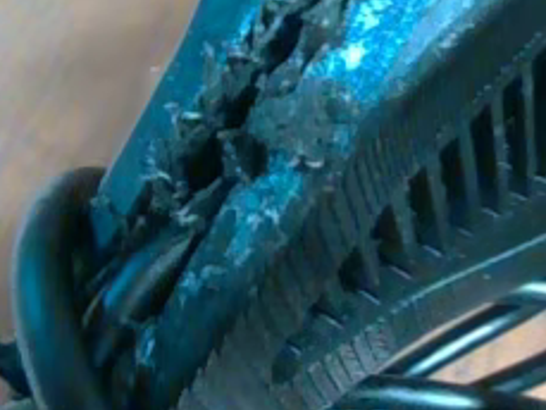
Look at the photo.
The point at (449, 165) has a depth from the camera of 77mm.
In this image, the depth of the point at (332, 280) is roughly 76mm.
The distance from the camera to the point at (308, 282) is 68mm.
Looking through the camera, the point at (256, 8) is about 71mm away.
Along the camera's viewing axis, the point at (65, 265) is 71mm out.
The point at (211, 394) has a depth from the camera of 69mm.
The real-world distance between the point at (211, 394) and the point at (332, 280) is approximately 16mm.
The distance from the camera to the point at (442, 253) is 85mm.
